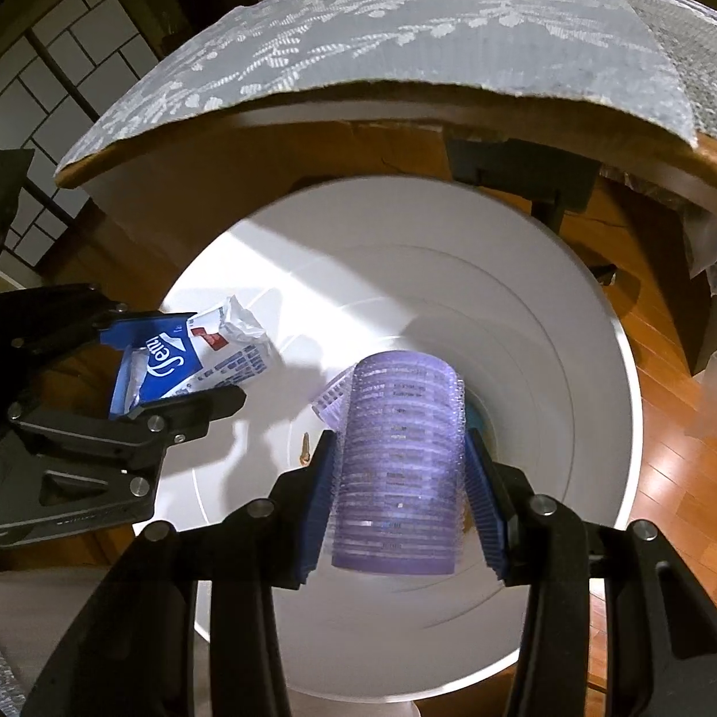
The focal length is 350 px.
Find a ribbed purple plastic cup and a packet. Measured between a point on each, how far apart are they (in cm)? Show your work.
Ribbed purple plastic cup: at (398, 464), depth ~ 9.6 cm
Packet: at (188, 360), depth ~ 13.4 cm
Gap in the image plane ~ 9.6 cm
Depth gap = 13.4 - 9.6 = 3.8 cm
Distance = sqrt(gap in the image plane**2 + depth gap**2) = sqrt(9.6**2 + 3.8**2) = 10.3 cm
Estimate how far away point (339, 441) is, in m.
0.11
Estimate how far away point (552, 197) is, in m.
0.15
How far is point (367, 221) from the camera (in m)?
0.21
